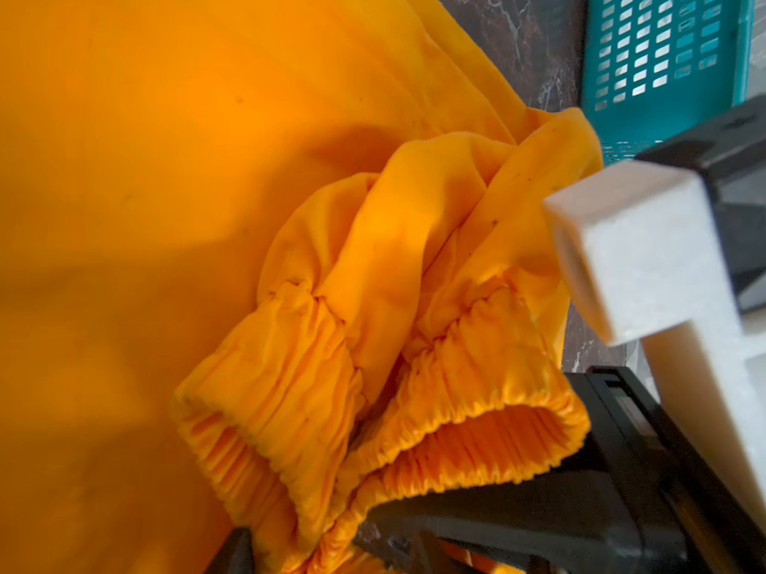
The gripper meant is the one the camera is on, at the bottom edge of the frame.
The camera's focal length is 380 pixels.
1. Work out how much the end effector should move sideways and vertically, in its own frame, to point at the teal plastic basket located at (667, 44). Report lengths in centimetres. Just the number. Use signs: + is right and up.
[+25.3, +14.0]
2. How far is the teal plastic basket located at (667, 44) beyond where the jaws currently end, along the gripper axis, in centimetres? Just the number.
28.4
